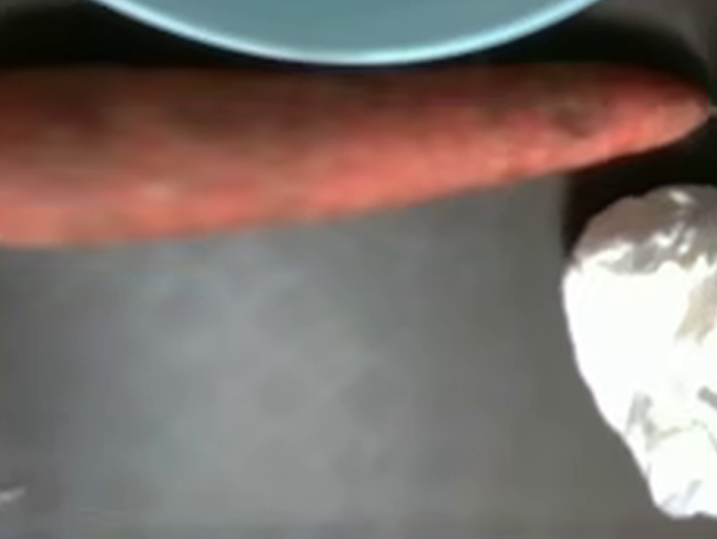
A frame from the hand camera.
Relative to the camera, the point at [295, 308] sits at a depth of 20.9 cm.
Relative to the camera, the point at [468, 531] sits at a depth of 24.2 cm.
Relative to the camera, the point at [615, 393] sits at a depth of 20.3 cm.
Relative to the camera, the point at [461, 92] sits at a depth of 17.3 cm.
